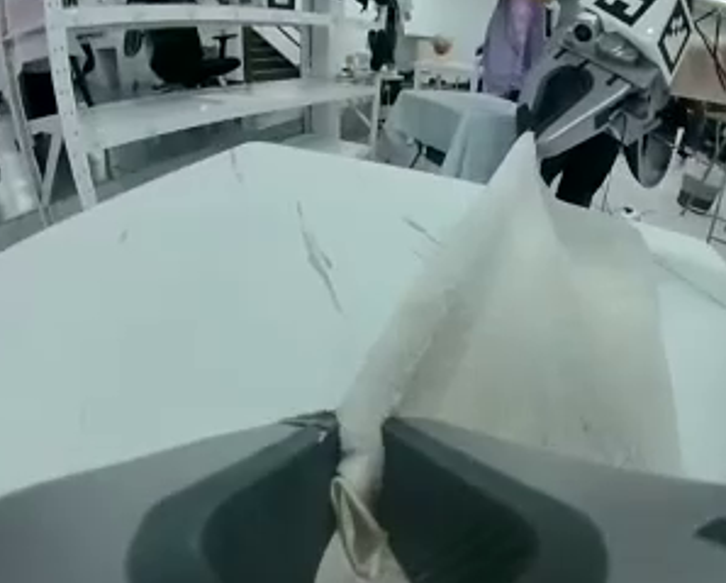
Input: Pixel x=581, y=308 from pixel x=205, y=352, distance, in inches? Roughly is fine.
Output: 10
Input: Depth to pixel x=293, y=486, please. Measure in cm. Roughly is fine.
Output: 8
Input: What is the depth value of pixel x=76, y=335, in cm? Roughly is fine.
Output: 21
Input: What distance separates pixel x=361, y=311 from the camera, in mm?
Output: 254
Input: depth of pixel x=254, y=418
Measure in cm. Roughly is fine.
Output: 18
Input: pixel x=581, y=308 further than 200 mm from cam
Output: yes
